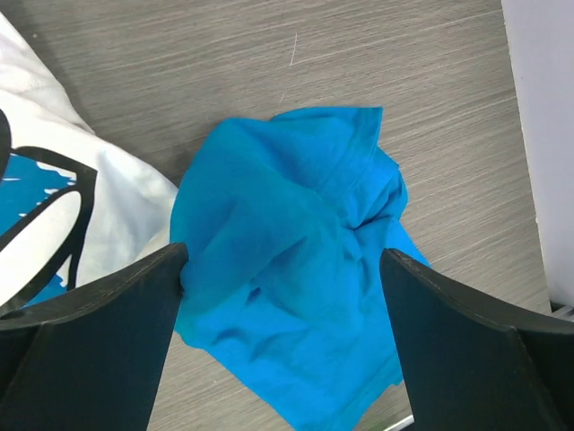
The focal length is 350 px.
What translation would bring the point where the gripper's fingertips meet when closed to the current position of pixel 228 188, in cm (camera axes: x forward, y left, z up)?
(4.5, 3.0, 3.3)

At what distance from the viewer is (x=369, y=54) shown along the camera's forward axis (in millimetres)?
322

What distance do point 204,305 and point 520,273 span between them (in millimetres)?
399

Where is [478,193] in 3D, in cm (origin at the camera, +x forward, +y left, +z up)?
(37.4, -20.4, 2.3)

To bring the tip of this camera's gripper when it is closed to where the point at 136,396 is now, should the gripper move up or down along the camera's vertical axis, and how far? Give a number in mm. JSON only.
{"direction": "down", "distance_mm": 36}

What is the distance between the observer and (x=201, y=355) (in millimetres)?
302

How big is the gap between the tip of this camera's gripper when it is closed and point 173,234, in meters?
0.087

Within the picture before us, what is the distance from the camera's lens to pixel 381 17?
1.057ft

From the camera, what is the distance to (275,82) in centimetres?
29.8

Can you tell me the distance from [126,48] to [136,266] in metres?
0.217

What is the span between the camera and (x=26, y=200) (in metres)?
0.183

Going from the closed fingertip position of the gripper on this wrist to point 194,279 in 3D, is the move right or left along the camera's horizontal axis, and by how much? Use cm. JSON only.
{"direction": "left", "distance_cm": 3.6}

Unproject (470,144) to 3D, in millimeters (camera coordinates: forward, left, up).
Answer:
(365, -190, 74)

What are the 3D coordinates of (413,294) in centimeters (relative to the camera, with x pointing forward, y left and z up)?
(11.3, -4.0, -2.5)

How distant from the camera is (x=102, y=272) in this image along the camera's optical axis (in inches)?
8.23

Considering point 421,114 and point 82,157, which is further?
point 421,114

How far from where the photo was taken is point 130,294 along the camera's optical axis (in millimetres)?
99

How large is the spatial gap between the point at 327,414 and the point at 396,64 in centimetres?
34.2

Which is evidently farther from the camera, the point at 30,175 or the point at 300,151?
the point at 300,151

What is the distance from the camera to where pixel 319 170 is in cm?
27.8

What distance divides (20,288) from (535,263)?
48.8cm

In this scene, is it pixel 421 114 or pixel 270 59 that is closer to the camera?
pixel 270 59

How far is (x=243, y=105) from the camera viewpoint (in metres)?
0.292

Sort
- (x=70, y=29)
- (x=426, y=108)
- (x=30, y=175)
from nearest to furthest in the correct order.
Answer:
(x=30, y=175)
(x=70, y=29)
(x=426, y=108)

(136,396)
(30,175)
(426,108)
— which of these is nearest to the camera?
(136,396)

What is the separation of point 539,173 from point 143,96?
1.387 feet

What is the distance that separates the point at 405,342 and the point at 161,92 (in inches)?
9.80
